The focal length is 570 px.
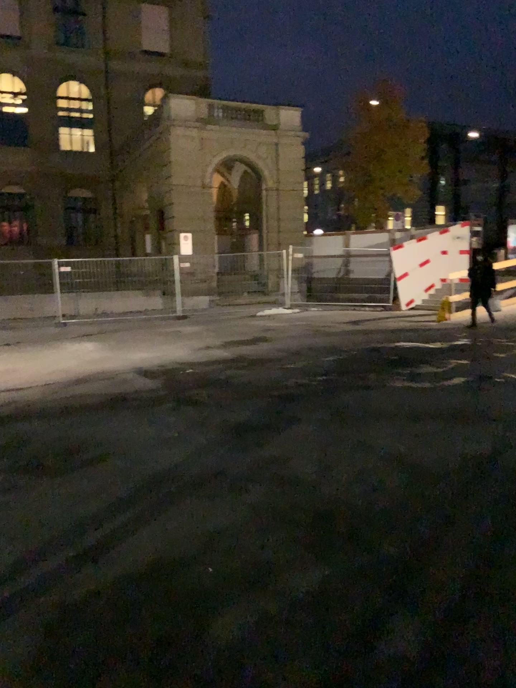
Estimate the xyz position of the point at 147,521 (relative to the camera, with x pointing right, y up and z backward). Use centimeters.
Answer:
(-65, -110, -340)

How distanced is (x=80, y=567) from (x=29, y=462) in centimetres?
181

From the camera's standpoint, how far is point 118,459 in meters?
4.48

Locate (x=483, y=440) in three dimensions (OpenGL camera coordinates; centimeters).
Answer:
(178, -82, -448)

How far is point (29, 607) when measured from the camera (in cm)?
258

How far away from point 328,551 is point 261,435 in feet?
6.65

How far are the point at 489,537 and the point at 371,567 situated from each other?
2.33 feet

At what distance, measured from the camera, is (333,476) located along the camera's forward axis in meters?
3.97

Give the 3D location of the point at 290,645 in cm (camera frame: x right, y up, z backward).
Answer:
(13, -122, -226)

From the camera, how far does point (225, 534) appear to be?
3195 mm

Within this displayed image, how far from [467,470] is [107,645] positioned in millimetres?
2632

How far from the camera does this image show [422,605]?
246 cm

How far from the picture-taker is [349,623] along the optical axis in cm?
234

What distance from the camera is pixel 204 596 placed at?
260cm

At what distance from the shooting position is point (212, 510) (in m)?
3.51

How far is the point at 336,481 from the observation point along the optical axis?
3.88 metres
